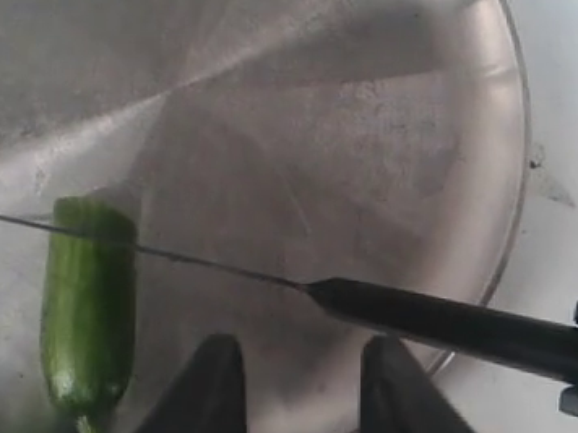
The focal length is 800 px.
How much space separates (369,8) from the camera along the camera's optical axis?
0.307 meters

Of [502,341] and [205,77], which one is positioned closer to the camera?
[502,341]

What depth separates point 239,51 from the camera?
11.40 inches

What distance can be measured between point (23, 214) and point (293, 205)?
90 millimetres

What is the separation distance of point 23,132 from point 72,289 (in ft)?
0.197

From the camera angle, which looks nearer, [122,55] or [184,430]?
[184,430]

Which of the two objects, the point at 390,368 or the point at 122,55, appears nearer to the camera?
the point at 390,368

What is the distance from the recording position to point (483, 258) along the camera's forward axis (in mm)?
288

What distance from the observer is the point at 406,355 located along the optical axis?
0.106m

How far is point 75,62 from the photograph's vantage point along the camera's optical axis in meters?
0.274

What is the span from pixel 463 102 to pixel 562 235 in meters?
0.063

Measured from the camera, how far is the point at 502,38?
0.311m

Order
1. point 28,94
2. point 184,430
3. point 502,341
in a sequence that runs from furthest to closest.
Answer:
point 28,94 → point 502,341 → point 184,430

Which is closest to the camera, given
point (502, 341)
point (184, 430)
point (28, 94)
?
point (184, 430)

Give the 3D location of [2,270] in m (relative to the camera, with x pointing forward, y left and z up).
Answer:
(0.253, 0.090, -0.017)

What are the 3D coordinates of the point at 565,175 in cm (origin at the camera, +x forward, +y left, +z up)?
(31.4, -10.9, 1.6)

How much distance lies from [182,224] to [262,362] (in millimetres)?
53

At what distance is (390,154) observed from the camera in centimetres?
29.6

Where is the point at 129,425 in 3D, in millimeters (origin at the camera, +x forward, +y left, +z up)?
(253, 50, -65)

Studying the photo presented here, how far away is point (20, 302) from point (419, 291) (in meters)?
0.134

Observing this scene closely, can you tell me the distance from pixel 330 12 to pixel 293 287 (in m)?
0.108

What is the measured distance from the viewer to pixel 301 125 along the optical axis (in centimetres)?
29.0

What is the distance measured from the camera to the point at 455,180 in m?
0.297
